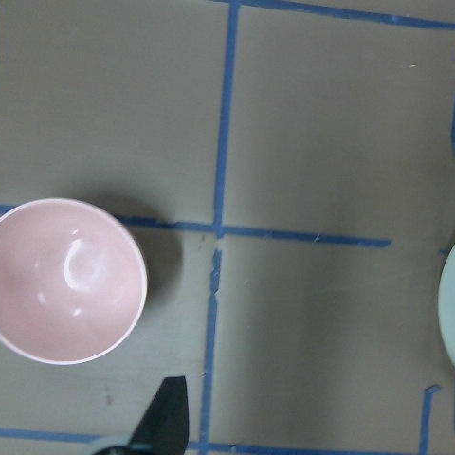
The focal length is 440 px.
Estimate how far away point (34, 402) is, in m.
0.459
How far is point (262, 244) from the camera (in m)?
0.463
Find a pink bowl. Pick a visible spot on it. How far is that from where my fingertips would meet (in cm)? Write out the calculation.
Where the fingertips would meet: pixel (318, 386), depth ≈ 16.0 cm
Pink bowl: pixel (63, 274), depth ≈ 44.5 cm
Ahead = object depth - fingertip depth = 44.5 - 16.0 = 28.5 cm
Right of the fingertips ≈ -23.7 cm
Down from the fingertips ≈ -1.0 cm
Total distance = √(ahead² + right² + down²) = √(28.5² + (-23.7)² + (-1.0)²) = 37.1 cm
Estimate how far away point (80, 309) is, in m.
0.445
